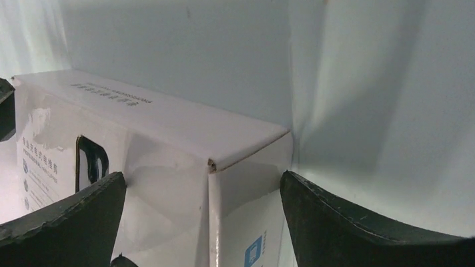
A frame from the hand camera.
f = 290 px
Q: how far are the fingertips from the box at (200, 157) in millimetres? A rough figure will do.
A: approximately 38 mm
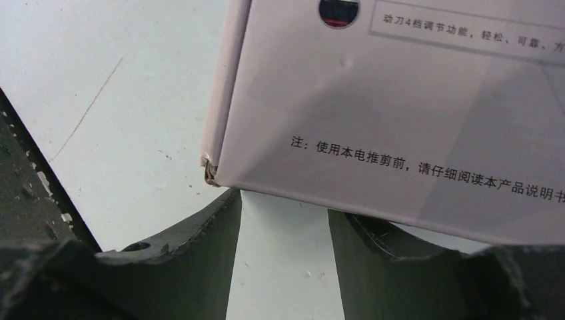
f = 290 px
Q: how far are the fingertips from the box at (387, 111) in millimetres? A rough figure will do.
A: approximately 76 mm
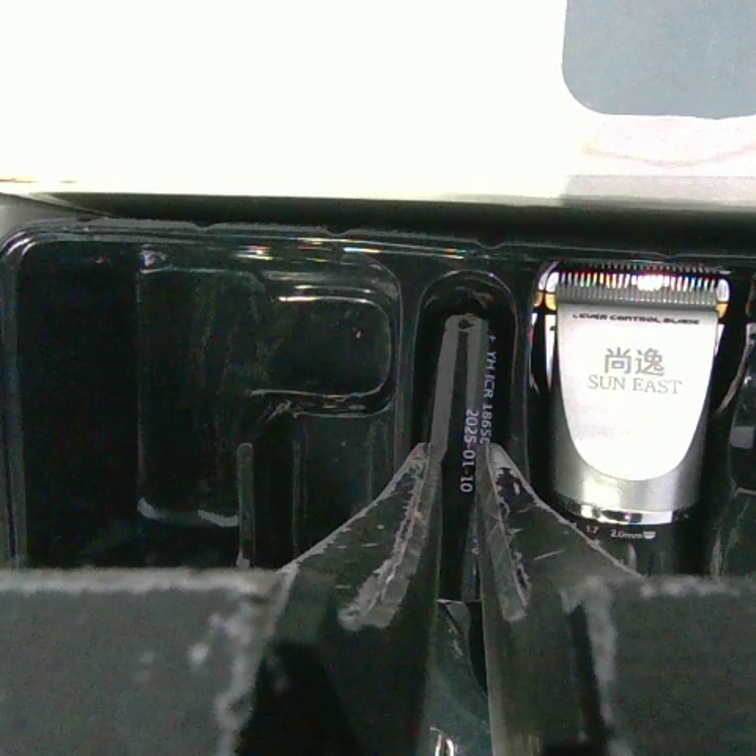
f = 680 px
Q: how far are the fingertips from the clipper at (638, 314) in millimetres? A rough figure will do.
A: approximately 56 mm
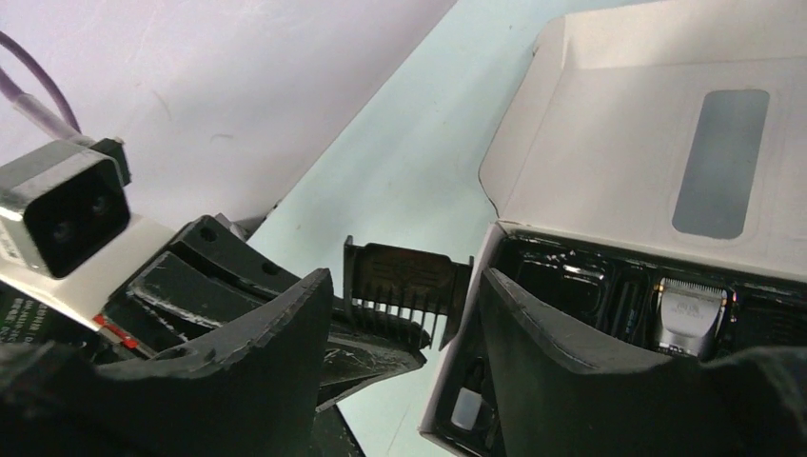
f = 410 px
Q: how far are the fingertips from the box lid at (645, 159) in millimetres? A rough figure will do.
A: approximately 313 mm
